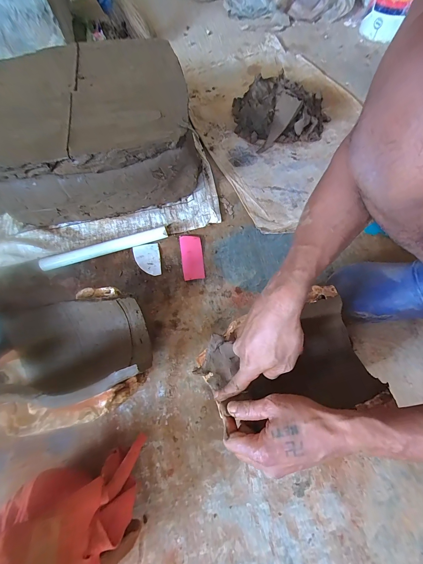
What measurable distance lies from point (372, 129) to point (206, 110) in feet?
2.31

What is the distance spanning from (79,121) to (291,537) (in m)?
0.73

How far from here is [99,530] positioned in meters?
0.28

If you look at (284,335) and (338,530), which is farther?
(338,530)

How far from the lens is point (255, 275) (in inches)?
19.93

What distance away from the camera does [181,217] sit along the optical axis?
1.882 feet

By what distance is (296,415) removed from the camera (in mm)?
271

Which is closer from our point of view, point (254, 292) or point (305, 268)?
point (305, 268)

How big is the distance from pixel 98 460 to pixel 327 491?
34.2 centimetres

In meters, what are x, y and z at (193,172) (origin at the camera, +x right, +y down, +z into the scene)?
(-0.038, -0.232, 0.527)

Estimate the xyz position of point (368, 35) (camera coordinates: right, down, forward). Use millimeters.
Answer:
(512, -805, 815)

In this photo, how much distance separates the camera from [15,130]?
441mm

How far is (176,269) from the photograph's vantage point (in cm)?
52.0

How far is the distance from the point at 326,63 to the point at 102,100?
2.432ft

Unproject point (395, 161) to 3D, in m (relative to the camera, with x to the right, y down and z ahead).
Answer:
(0.106, -0.070, 0.144)

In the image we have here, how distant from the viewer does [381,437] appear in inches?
9.48

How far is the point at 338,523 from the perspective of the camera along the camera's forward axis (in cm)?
34.3

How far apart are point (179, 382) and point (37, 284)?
1.178 feet

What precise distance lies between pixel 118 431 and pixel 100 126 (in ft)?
1.72

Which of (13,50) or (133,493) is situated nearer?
(133,493)

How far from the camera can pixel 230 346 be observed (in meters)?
0.37

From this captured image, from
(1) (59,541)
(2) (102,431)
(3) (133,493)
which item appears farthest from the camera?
(2) (102,431)

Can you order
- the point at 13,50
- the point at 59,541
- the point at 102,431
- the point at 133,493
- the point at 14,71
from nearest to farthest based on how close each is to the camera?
the point at 59,541 < the point at 133,493 < the point at 102,431 < the point at 14,71 < the point at 13,50
